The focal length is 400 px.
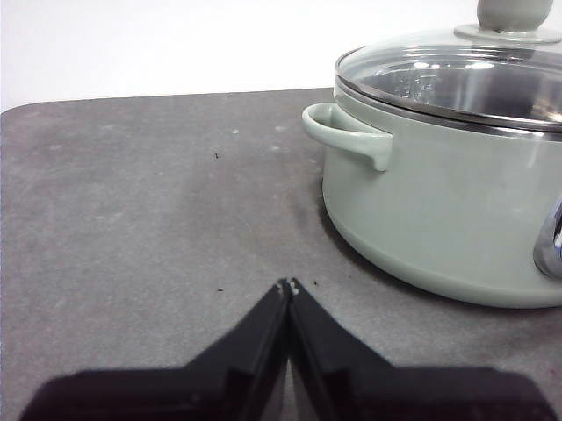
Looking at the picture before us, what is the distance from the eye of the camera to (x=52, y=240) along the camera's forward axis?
350 millimetres

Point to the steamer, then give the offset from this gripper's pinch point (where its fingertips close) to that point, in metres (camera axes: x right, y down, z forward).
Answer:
(439, 220), offset (0.091, -0.021, 0.108)

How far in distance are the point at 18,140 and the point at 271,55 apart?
1.415ft

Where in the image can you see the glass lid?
(457, 79)

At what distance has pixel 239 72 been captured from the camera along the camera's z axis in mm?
740

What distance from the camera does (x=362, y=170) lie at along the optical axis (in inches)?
10.46

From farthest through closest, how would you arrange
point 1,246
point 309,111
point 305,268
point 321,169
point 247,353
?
point 321,169, point 1,246, point 305,268, point 309,111, point 247,353

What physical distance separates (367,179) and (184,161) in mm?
292

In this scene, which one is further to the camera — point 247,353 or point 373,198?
point 373,198

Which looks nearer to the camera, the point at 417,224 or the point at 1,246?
the point at 417,224

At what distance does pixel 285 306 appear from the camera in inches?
4.33

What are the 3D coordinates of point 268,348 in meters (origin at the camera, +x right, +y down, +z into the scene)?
(-0.004, 0.031, 0.089)

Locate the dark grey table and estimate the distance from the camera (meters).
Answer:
[133,220], 0.378 meters

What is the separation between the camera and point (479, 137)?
210 millimetres

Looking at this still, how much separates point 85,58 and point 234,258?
54.0cm

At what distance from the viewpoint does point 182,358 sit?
249 millimetres

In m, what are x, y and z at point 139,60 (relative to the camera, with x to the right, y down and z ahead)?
(-0.257, -0.262, 0.693)

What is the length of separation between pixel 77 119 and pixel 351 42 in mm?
496

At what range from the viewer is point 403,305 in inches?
11.24

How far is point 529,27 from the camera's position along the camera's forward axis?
10.35 inches
